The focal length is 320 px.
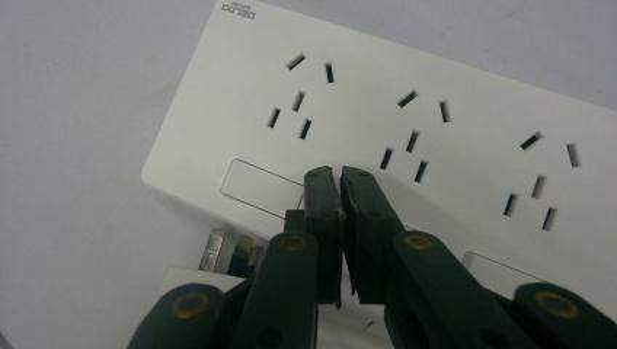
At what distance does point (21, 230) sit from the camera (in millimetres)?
153

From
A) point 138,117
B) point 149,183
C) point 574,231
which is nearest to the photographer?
point 574,231

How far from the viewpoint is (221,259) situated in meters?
0.138

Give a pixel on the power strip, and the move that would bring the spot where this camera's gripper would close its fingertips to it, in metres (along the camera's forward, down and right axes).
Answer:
(406, 93), offset (0.002, -0.036, 0.027)

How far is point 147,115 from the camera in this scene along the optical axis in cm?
15.3

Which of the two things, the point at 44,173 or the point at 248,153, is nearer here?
the point at 248,153

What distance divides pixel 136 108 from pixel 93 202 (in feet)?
0.163

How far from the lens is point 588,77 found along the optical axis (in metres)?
0.130

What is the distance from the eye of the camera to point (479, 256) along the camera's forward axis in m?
0.105

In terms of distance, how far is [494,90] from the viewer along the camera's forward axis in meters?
0.111

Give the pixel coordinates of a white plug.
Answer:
(191, 275)

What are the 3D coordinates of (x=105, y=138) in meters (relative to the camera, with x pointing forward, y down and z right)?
(0.154, -0.017, -0.099)

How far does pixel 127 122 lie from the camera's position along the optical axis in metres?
0.154

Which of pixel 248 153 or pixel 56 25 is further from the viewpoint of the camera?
pixel 56 25

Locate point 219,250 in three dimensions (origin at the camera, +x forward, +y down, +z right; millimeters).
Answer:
(132, 32, -37)

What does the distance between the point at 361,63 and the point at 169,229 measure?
0.110 metres

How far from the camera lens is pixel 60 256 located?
5.88 inches

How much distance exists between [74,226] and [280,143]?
0.112 metres

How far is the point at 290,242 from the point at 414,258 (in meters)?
0.026
